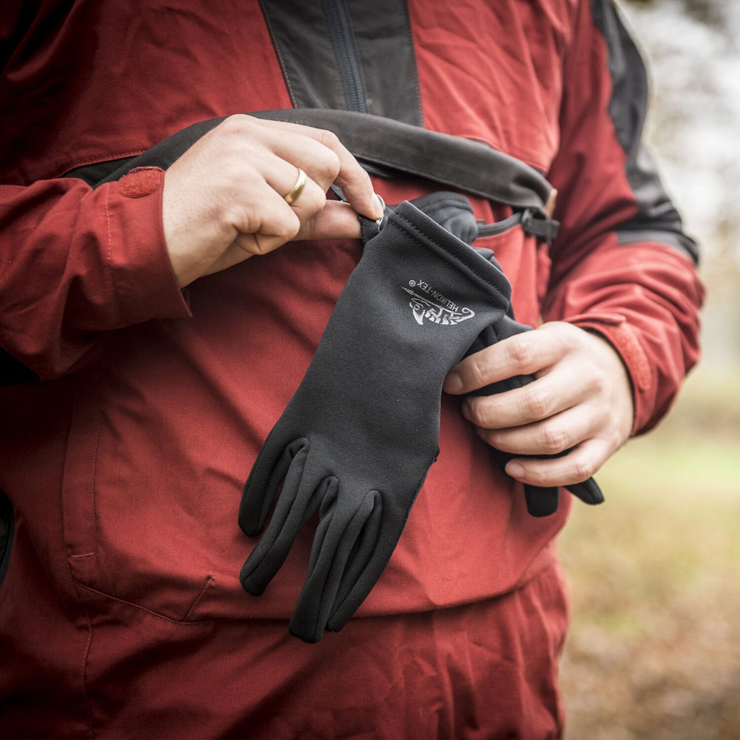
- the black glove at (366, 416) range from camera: 49.4 centimeters
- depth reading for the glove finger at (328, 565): 48.2 centimeters
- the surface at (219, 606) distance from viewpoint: 48.9 centimeters
